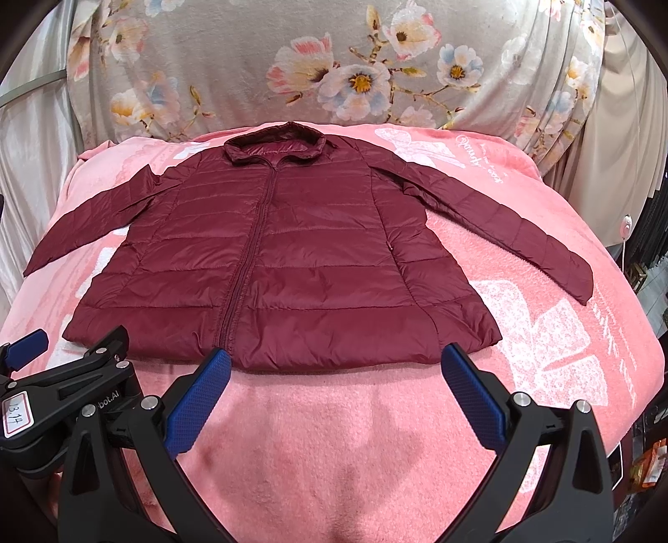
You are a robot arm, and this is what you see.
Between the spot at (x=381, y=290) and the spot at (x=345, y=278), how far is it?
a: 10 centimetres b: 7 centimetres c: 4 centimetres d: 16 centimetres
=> c
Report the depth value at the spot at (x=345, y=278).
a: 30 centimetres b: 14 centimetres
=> a
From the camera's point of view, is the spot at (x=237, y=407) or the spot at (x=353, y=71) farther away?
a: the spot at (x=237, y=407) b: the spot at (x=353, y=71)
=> b
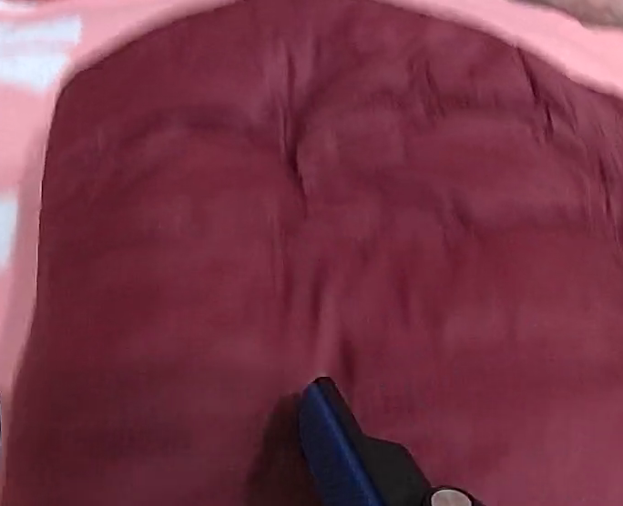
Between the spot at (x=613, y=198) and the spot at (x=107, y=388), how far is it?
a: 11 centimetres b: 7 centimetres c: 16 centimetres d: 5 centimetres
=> c
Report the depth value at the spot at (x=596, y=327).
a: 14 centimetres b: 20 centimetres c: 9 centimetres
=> a
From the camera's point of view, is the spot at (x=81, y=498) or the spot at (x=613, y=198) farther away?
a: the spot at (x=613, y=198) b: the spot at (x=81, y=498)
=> a
